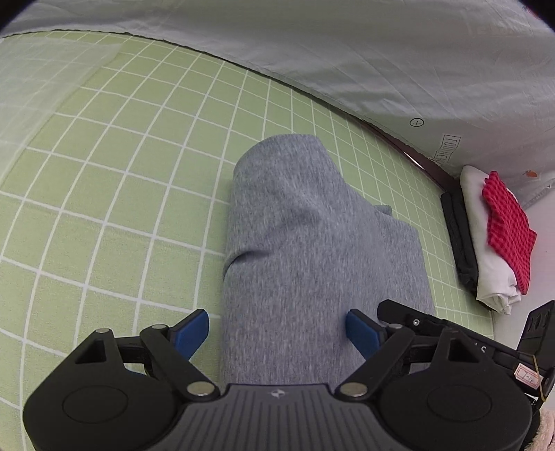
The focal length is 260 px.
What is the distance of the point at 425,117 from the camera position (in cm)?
35.6

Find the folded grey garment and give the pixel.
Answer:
(312,243)

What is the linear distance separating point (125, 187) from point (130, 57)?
0.24 m

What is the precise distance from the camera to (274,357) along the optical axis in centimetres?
13.5

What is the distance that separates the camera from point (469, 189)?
1.504 ft

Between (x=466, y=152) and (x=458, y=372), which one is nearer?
(x=458, y=372)

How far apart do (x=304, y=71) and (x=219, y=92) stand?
0.463 ft

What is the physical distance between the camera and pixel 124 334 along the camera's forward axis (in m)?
0.14

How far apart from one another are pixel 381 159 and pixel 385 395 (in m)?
0.47

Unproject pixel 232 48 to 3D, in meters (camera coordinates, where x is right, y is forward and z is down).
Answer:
(-0.065, 0.288, -0.299)

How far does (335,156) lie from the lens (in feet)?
1.17

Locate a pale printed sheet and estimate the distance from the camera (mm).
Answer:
(347, 52), 292 mm

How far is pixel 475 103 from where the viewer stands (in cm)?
30.1

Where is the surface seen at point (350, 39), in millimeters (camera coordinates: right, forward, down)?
(107, 269, -310)

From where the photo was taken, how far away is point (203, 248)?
8.00 inches

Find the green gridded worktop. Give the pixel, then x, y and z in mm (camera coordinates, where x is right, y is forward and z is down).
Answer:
(121, 173), at (-135, 188, -68)

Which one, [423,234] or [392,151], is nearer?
[423,234]

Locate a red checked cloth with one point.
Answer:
[506, 226]

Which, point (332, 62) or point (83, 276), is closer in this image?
point (83, 276)

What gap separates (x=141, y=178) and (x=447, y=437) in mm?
246

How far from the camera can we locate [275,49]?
29.4 cm
